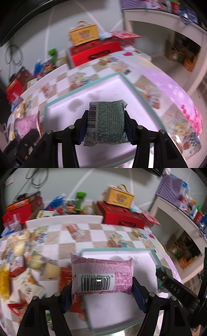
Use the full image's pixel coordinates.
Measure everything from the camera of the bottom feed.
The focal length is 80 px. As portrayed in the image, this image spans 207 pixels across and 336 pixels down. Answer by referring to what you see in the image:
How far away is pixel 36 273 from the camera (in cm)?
17.6

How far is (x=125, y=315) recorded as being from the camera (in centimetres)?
16.1

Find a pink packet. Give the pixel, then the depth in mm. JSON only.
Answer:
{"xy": [101, 271], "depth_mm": 90}

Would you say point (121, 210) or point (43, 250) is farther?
point (121, 210)

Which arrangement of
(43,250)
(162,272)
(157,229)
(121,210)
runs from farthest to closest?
(157,229) → (121,210) → (43,250) → (162,272)

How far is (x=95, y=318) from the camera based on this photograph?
145mm

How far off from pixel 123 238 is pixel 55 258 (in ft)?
0.942

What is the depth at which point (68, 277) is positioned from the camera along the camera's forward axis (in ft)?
0.631

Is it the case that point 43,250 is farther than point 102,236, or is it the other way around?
point 102,236

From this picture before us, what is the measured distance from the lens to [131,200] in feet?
1.794

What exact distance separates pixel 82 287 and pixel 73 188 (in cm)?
66.8

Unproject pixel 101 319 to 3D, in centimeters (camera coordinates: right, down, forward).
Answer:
(-0.4, 15.6, 14.6)

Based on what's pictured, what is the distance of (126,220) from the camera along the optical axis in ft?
1.663

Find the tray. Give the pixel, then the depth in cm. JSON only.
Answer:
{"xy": [152, 252], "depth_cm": 31.6}

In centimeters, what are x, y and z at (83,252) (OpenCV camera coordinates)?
(-6.0, 0.2, 24.4)

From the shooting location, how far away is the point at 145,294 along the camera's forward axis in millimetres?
68

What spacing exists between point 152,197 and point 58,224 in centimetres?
89.8

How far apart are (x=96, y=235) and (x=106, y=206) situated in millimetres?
311

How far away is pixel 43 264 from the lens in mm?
186
